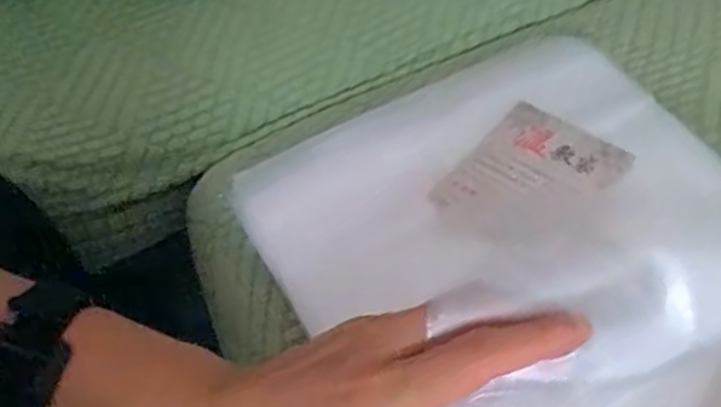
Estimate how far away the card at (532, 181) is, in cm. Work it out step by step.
Edges: (467, 156), (597, 220)
Actual span ≈ 8.4 cm
Span in pixels = √((597 − 467)² + (220 − 156)²) = 145 px
Focal length ≈ 700 px
Depth = focal length × actual span ÷ span in pixels = 700 × 8.4 ÷ 145 = 40.6 cm
